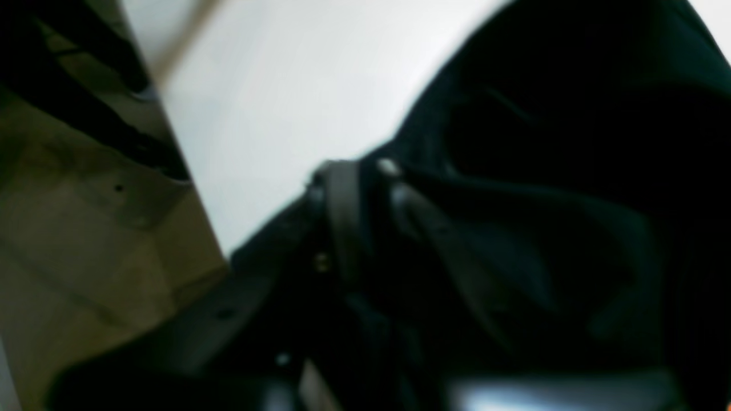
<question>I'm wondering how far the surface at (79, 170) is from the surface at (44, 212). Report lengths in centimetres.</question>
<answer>18.2</answer>
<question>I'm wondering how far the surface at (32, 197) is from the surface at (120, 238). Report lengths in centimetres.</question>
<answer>39.6</answer>
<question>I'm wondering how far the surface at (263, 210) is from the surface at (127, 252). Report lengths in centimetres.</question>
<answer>112.3</answer>
